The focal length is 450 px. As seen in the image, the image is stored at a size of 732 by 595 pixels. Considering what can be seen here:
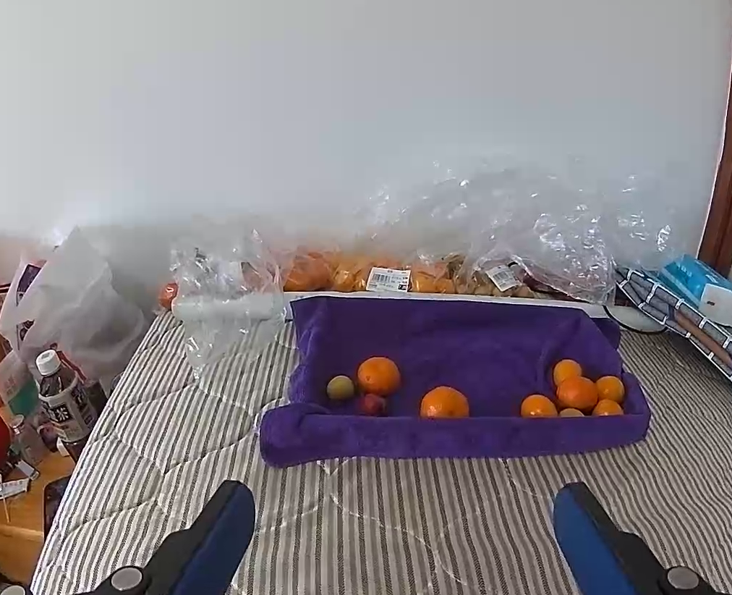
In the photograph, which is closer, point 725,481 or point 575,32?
point 725,481

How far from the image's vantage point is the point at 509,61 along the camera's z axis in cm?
56.6

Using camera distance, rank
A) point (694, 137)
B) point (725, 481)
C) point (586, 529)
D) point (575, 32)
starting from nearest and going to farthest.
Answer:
point (586, 529) < point (725, 481) < point (575, 32) < point (694, 137)

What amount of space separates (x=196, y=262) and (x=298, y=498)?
32.1 centimetres

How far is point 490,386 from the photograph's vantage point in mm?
433

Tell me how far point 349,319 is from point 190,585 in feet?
1.445

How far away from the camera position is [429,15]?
0.538 m

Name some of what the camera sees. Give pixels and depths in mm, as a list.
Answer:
- tissue pack (701, 289): 506 mm

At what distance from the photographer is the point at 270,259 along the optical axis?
0.524 meters

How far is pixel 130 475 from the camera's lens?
330mm

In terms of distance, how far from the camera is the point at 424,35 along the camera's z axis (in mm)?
551

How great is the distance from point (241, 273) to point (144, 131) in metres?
0.317

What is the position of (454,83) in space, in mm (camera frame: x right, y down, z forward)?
(119, -314, 582)

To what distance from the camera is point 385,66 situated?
0.571 meters

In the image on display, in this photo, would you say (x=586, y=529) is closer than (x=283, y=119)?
Yes

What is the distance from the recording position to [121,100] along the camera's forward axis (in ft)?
1.850

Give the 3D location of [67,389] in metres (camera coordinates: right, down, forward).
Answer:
(-0.360, 0.093, 0.437)

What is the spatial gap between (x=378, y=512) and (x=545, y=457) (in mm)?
160
